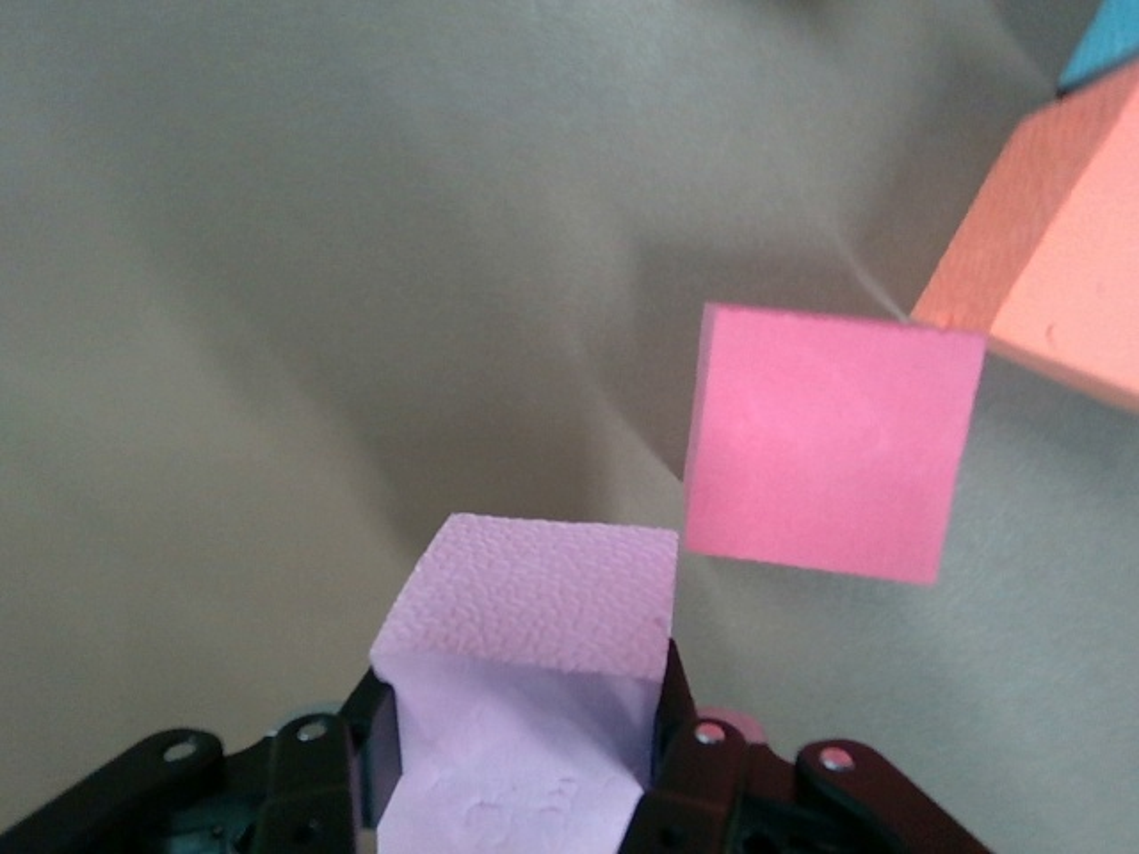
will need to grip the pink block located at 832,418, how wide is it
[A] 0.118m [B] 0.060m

B

